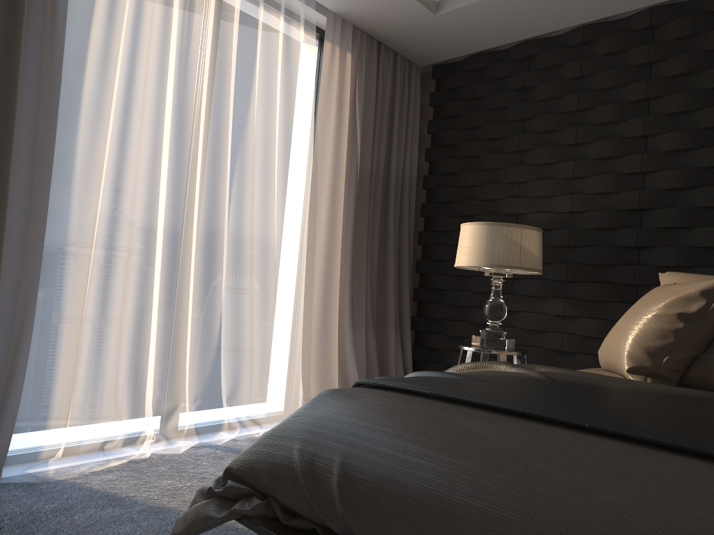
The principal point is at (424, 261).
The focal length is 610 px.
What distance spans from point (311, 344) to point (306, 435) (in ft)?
7.15

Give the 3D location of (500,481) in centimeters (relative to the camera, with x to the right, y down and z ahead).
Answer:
(14, 41, 114)

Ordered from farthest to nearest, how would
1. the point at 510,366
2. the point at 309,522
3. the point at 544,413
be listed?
the point at 510,366 → the point at 309,522 → the point at 544,413

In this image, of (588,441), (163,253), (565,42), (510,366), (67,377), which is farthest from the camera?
(565,42)

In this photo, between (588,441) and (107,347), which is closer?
(588,441)

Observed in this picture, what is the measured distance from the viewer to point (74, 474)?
2.49 m

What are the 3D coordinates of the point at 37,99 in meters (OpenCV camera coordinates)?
(-1.46, -0.61, 2.32)

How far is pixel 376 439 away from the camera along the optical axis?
4.53 feet

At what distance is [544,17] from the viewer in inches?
139

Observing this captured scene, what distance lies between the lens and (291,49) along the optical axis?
3467 millimetres

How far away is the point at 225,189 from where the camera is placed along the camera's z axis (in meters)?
3.08

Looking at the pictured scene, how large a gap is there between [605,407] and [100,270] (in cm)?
224

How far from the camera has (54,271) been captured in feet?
8.11

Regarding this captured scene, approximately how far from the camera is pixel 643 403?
1.47 m

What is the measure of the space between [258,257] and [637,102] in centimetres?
223

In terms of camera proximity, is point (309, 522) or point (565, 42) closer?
point (309, 522)

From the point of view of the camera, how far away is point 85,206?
8.31ft

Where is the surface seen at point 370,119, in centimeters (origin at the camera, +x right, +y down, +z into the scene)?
(-35, -92, 397)

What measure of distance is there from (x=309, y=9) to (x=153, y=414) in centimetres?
238

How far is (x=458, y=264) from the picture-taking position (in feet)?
10.3

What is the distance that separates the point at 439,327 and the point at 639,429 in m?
2.95

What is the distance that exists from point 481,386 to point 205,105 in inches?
83.9

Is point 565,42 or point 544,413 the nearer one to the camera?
point 544,413
